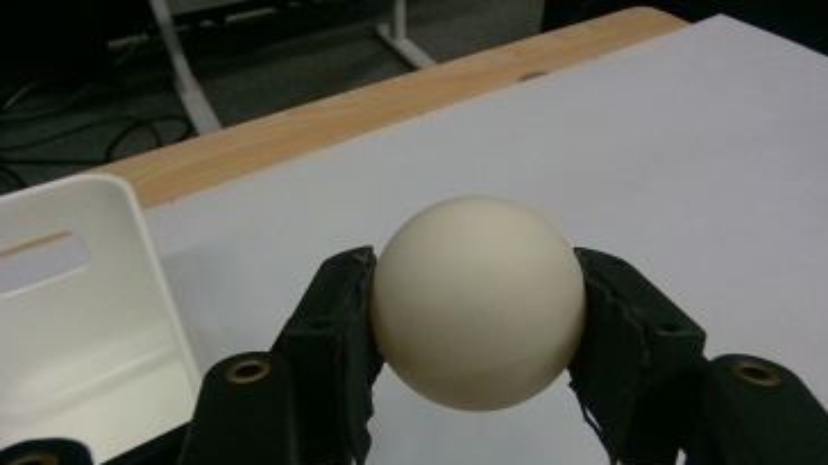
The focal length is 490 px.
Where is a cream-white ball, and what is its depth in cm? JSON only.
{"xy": [477, 305], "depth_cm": 7.7}
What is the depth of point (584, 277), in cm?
8.9
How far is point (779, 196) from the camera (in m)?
0.344
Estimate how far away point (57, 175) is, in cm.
135.8
